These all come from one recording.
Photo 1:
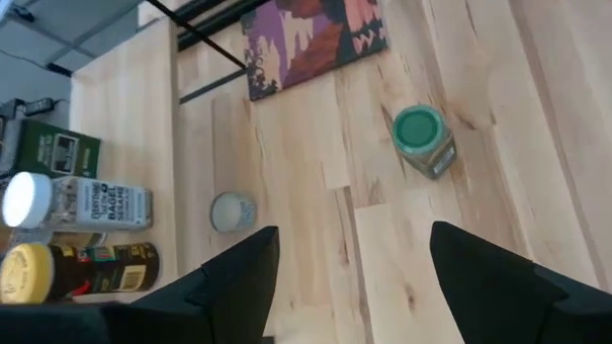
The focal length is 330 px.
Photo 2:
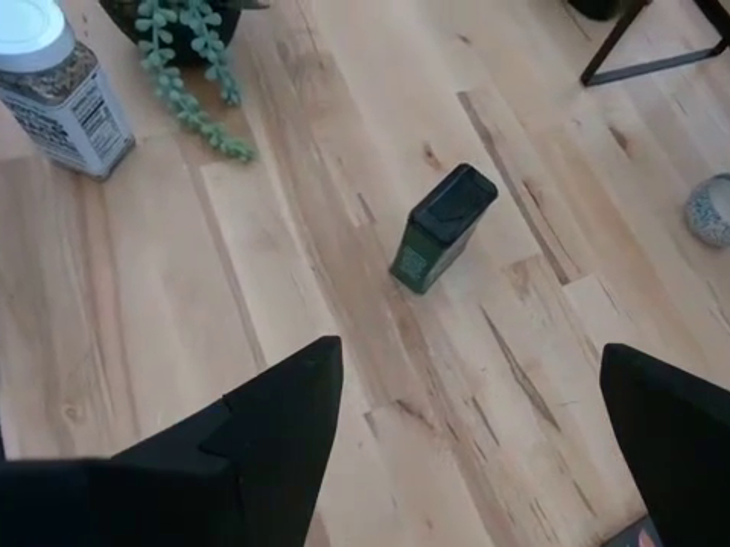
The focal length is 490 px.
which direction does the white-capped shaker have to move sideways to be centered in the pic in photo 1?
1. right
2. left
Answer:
1
